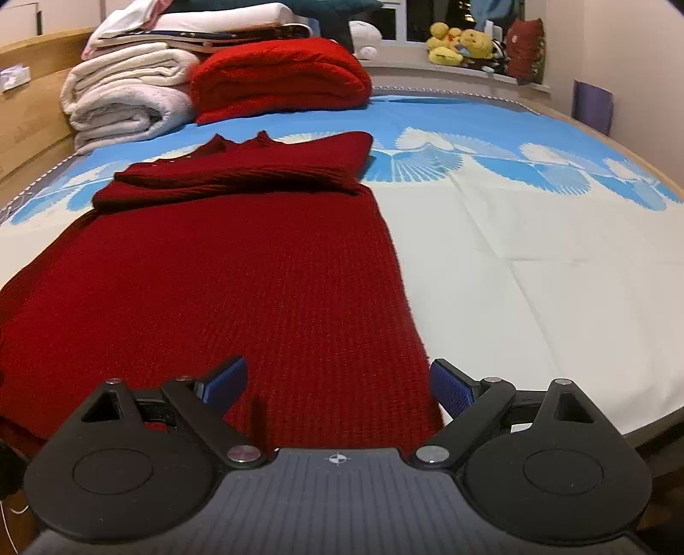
### How far off is the surface at x=557, y=399 from whoever took this picture, in inches?
2.8 inches

### How far off is the surface at x=482, y=89 from whoever took this picture, in inches?
48.9 inches

### How far off is the surface at x=392, y=304 from whoever took this picture, in inches?
9.4 inches

### How far off is the surface at x=271, y=202 from whoever took this picture, in inches?
14.9 inches

